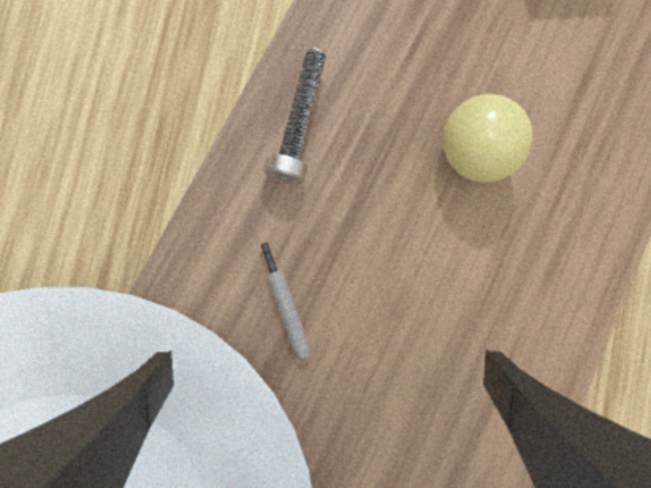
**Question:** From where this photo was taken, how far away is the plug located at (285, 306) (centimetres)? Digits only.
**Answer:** 25.8

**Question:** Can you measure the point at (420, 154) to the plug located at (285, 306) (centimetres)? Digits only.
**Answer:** 10.0

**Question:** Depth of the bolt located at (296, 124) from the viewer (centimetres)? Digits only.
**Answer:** 26.2

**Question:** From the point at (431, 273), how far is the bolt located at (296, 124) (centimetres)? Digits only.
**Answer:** 9.5

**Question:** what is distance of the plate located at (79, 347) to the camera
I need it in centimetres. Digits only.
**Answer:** 23.8

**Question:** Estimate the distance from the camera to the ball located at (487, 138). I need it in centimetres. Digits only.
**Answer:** 25.2

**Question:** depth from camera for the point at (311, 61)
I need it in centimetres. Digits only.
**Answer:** 26.7

